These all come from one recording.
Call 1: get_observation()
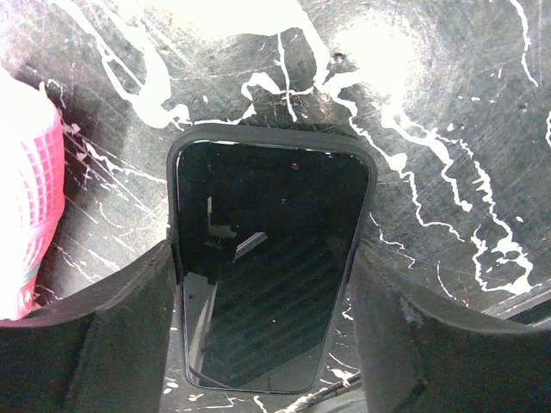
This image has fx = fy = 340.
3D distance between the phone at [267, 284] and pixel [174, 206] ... 2.1 inches
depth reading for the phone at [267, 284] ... 5.8 inches
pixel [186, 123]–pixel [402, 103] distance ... 3.0 inches
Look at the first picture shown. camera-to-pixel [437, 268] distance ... 6.2 inches
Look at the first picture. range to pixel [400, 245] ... 5.9 inches
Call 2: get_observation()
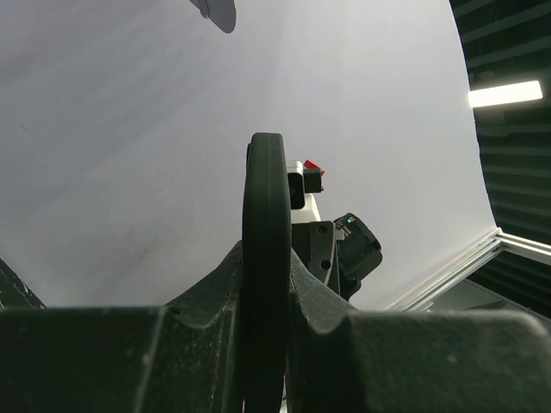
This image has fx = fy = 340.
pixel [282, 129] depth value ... 25.4 inches
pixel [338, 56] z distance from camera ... 25.2 inches
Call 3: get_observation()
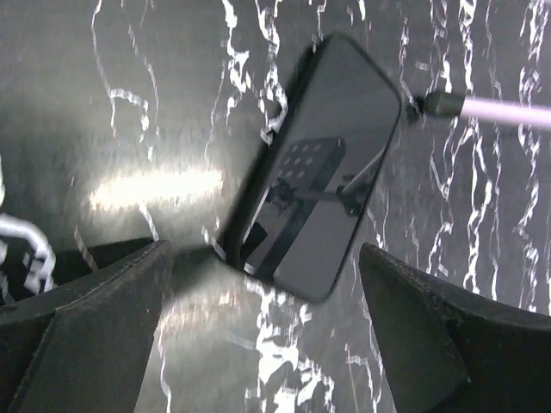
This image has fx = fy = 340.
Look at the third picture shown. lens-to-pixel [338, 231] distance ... 7.9 inches
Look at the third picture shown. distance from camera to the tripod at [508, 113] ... 8.8 inches
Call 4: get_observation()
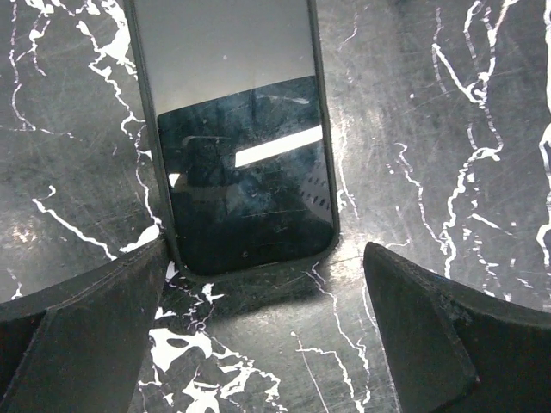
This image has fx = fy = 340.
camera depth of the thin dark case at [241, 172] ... 6.0 inches
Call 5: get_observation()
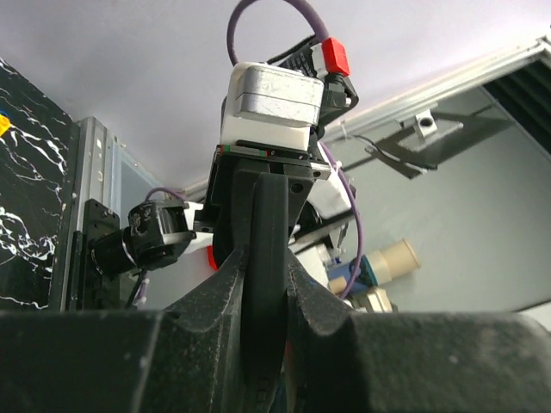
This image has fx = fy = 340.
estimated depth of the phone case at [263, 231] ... 4.5 inches
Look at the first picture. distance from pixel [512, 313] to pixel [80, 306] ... 7.8 inches
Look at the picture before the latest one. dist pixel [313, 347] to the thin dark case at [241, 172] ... 3.8 inches
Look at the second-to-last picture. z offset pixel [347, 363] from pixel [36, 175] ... 1.5 inches
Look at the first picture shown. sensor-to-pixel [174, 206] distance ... 5.0 inches
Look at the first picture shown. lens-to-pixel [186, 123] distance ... 4.8 inches
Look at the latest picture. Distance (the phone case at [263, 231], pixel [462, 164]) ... 121.1 inches
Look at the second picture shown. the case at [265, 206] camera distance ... 3.8 inches
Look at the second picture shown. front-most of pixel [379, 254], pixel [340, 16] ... Pixel [379, 254]
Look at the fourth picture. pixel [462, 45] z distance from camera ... 6.4 inches
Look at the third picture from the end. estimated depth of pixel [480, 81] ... 11.6 inches
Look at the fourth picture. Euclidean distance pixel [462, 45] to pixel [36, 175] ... 8.0 inches
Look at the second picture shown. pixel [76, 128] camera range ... 22.8 inches
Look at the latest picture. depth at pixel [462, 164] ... 107.4 inches
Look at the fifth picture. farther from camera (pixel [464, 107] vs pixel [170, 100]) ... Pixel [464, 107]
